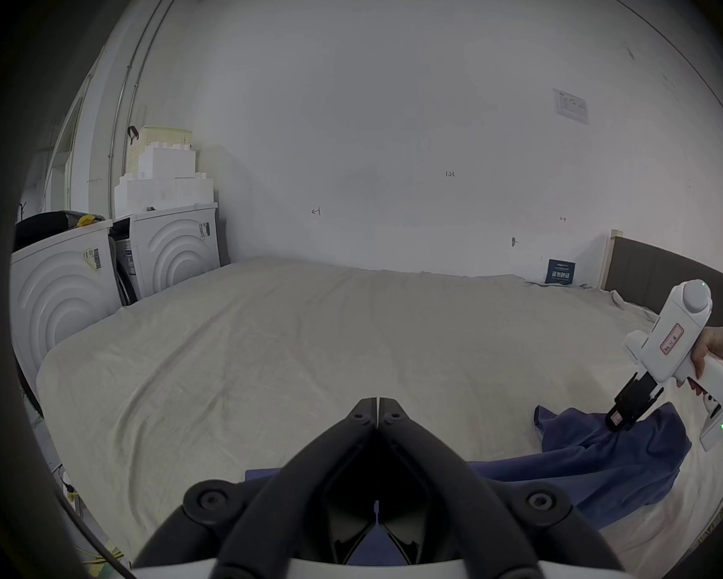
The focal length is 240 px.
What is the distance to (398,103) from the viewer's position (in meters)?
0.897

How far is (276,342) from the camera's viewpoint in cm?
47.9

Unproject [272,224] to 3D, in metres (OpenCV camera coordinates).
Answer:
(-0.488, -0.356, 1.230)

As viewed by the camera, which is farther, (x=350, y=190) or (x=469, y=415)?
(x=350, y=190)

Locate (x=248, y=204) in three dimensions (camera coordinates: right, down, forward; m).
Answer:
(-0.644, -0.479, 1.227)

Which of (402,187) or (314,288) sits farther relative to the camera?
(402,187)

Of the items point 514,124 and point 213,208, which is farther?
point 213,208

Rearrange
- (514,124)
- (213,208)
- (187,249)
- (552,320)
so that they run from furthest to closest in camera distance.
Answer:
1. (213,208)
2. (187,249)
3. (514,124)
4. (552,320)

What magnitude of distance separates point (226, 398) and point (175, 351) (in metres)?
0.212

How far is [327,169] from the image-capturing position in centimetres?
107.5

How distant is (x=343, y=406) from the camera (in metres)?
0.325

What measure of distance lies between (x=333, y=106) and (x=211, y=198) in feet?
2.747

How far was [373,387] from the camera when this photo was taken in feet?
1.186

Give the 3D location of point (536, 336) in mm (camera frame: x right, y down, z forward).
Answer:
(431, 115, 483)

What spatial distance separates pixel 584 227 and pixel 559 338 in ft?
2.836

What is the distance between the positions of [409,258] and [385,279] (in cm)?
26.3

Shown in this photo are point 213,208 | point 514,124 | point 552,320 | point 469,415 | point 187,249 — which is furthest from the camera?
point 213,208

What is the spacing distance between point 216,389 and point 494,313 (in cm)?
69.5

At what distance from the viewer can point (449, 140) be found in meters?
0.906

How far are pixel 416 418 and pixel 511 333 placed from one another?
1.188 ft

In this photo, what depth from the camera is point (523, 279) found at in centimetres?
97.0

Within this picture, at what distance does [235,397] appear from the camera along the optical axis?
0.324m

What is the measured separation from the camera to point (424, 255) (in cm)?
110.0
